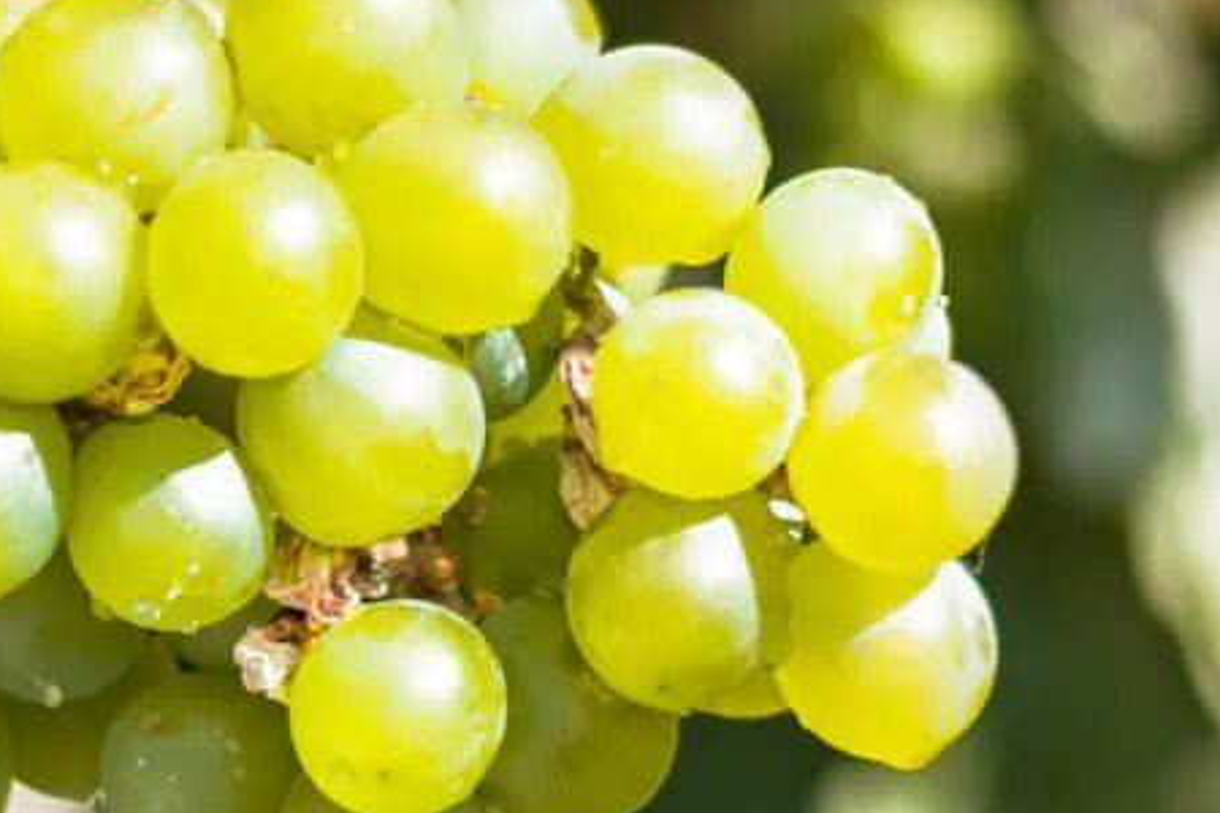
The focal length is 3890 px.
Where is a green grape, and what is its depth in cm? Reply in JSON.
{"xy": [367, 434], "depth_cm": 34.5}
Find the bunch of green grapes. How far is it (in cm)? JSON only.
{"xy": [340, 432], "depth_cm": 34.5}
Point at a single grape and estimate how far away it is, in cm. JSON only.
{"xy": [31, 283], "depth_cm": 33.9}
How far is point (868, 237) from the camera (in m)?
0.358
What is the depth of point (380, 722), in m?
0.342
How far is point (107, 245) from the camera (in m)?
0.346
